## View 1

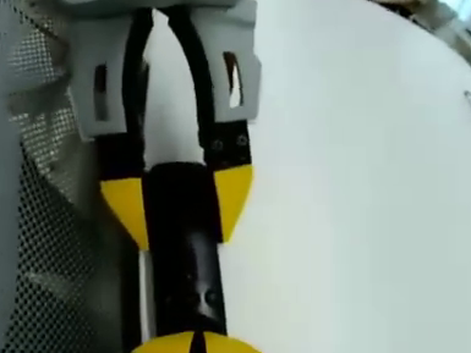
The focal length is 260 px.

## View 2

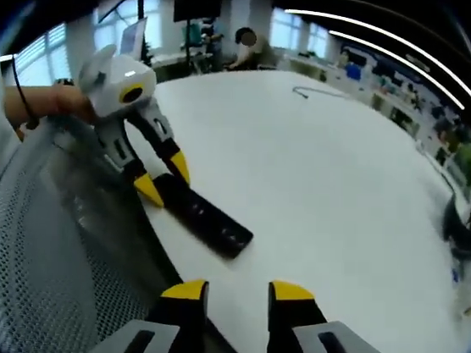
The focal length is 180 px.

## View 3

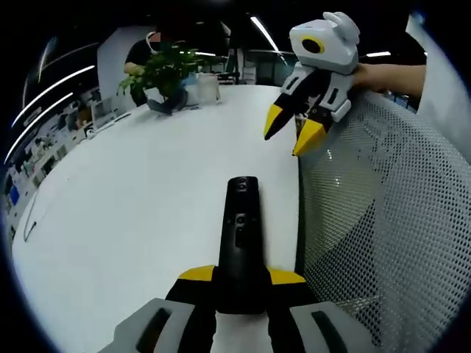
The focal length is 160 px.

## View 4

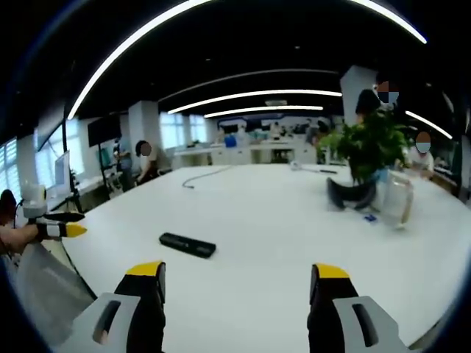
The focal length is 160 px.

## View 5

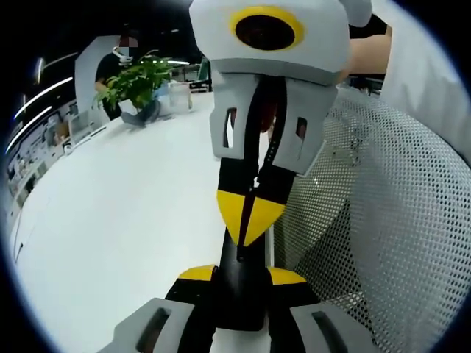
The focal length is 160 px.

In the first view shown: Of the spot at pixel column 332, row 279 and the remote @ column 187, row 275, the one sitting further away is the spot at pixel column 332, row 279.
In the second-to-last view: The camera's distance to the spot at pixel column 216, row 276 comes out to 24.4 centimetres.
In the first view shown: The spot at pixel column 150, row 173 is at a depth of 15.2 centimetres.
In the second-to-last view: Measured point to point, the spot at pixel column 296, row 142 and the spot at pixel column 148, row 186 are 257.6 centimetres apart.
